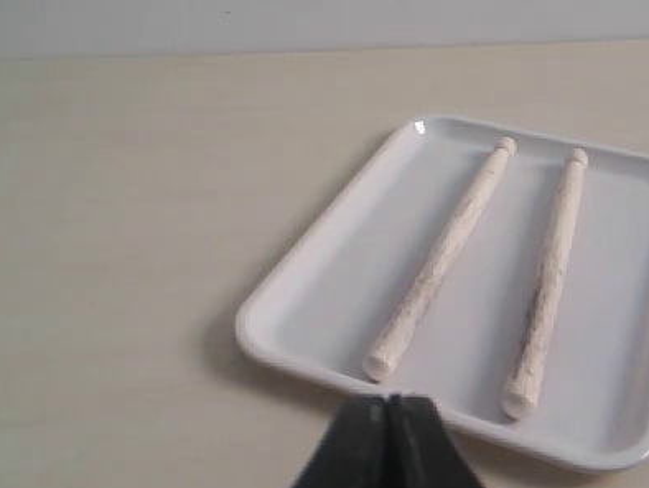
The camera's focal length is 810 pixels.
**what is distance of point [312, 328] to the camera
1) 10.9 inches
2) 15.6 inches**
2

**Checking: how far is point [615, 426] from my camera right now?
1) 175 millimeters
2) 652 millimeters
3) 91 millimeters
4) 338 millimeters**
4

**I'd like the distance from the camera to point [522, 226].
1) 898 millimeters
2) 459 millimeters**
2

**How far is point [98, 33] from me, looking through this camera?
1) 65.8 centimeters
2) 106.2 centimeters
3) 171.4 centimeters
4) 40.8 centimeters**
1

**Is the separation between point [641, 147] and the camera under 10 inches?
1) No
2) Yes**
1

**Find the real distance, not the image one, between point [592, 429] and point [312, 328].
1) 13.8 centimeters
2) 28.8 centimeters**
1

